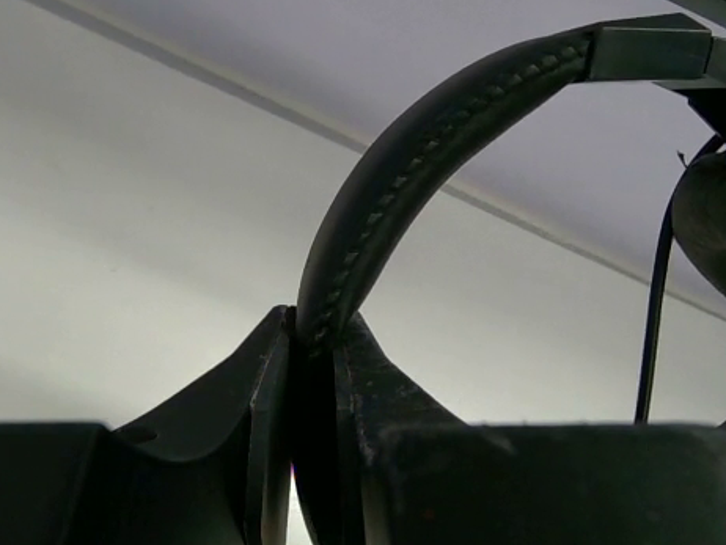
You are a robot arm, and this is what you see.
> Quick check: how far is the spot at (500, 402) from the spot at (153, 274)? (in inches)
11.7 inches
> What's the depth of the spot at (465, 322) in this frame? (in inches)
21.0 inches
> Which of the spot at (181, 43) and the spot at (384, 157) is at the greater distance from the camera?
the spot at (181, 43)
